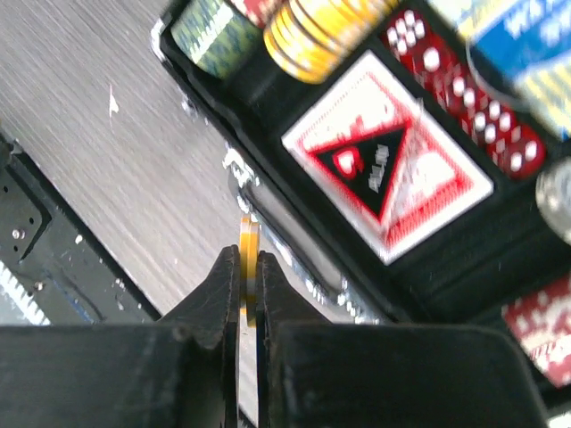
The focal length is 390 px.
the camera and point (184, 86) more than 30 centimetres apart?
(1) Yes (2) No
(2)

the camera and point (263, 45) more than 52 centimetres apart?
(1) No (2) Yes
(1)

the camera and point (404, 62) more than 40 centimetres apart?
(1) No (2) Yes
(1)

